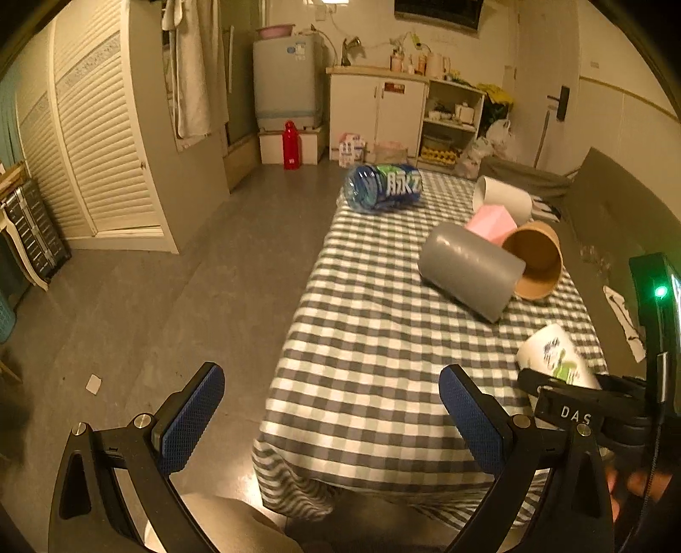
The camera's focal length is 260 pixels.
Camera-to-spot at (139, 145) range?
about 70.4 centimeters
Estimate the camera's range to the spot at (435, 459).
about 14.7 centimeters
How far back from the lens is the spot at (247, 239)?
about 117.4 centimeters
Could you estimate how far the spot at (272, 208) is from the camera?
about 138.2 centimeters
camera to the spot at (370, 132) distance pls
about 171.4 centimeters
